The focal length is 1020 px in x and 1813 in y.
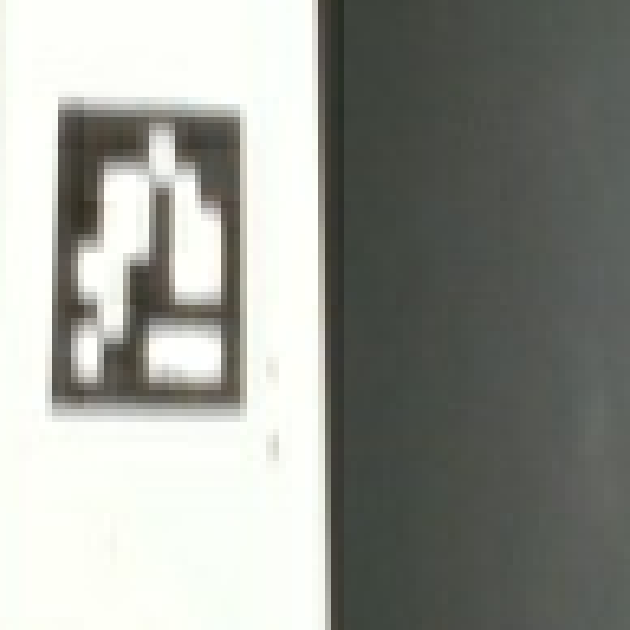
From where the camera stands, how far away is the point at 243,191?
0.106 m

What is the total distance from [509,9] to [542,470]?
41mm

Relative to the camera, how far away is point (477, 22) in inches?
6.13

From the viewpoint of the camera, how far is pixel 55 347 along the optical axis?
3.93 inches

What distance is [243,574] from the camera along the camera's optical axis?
0.096 m

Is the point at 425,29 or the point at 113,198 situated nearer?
the point at 113,198

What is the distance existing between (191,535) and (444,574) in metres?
0.049

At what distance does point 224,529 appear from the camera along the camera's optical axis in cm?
9.7

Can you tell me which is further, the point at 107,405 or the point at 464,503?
the point at 464,503

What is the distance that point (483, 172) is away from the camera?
150mm

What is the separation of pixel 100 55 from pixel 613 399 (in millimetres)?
76

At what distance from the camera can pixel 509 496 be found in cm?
13.9

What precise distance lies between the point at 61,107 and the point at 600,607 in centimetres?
7.9

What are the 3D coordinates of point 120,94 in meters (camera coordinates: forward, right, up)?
(0.107, -0.020, 0.013)

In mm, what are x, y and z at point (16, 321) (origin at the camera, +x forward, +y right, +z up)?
(100, -30, 0)

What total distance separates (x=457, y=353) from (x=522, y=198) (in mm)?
17

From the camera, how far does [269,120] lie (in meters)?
0.109

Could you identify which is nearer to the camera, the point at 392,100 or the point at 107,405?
the point at 107,405

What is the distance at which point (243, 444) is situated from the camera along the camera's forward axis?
3.92 inches

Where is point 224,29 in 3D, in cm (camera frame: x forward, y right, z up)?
(11.1, -1.0, 1.7)

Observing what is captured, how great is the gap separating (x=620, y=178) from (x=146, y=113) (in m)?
0.076
